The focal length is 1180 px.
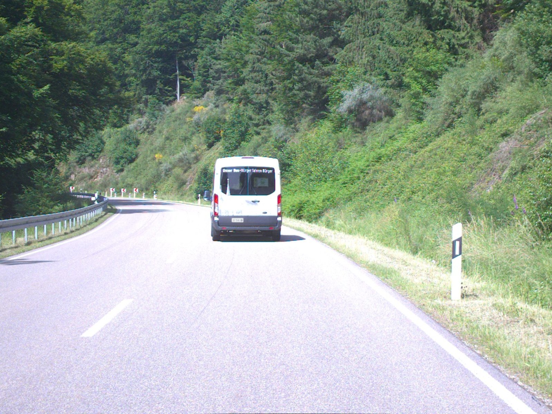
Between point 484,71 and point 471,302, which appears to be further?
point 484,71

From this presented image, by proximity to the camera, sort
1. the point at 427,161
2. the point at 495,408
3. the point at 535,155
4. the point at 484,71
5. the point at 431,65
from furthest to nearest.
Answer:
the point at 431,65
the point at 484,71
the point at 427,161
the point at 535,155
the point at 495,408

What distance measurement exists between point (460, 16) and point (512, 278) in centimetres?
4662

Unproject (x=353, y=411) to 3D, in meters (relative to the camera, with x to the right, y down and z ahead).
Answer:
(0.54, 1.41, 8.19)

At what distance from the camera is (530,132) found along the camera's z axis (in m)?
34.9

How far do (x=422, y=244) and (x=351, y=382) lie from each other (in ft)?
69.8

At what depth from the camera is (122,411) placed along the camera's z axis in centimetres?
810

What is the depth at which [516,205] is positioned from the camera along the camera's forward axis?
27702 millimetres

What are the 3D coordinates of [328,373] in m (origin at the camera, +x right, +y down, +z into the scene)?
(0.44, 1.38, 9.91)

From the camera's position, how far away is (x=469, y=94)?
5214cm

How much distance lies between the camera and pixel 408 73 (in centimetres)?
7564

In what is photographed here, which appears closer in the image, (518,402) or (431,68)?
(518,402)

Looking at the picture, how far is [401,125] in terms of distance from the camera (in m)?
69.2

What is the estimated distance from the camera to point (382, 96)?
7691cm

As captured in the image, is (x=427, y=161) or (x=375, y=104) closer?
(x=427, y=161)

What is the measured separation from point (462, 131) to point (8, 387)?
41770 millimetres

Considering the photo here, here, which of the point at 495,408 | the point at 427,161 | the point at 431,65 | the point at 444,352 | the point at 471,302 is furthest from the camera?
the point at 431,65

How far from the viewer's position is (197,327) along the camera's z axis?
1297 cm

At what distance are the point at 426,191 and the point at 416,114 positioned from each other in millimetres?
21782

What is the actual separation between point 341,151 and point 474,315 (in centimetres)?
5679

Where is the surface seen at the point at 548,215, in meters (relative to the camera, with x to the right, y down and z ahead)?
(5.25, 0.17, 22.71)

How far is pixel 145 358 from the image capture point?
1061 centimetres

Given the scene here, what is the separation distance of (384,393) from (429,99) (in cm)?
5495
